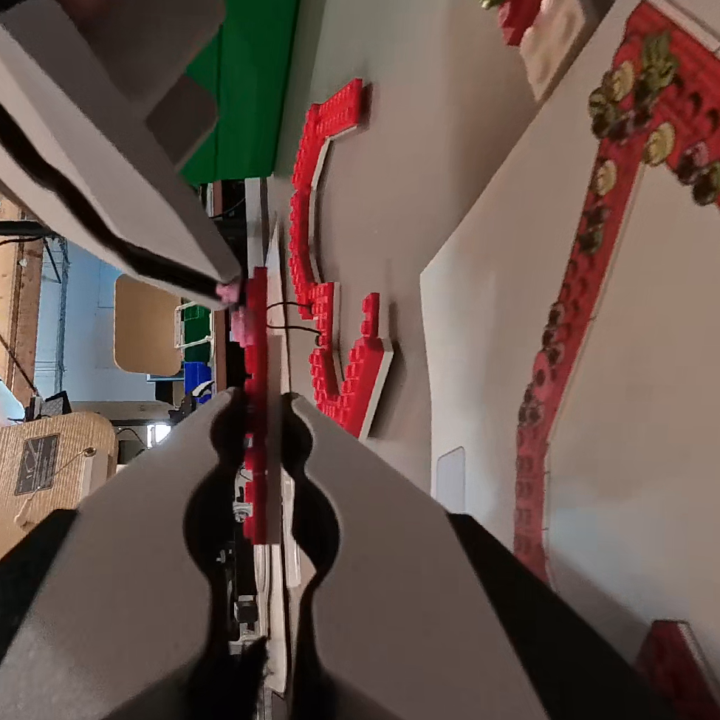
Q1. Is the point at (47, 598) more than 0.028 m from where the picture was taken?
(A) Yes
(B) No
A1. (A)

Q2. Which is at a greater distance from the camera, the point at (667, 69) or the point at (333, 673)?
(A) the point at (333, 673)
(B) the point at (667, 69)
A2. (B)

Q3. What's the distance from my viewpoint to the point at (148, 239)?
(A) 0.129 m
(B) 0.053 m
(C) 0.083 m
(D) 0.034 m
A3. (A)

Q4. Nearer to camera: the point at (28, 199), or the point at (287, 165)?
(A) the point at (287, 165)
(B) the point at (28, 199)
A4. (B)

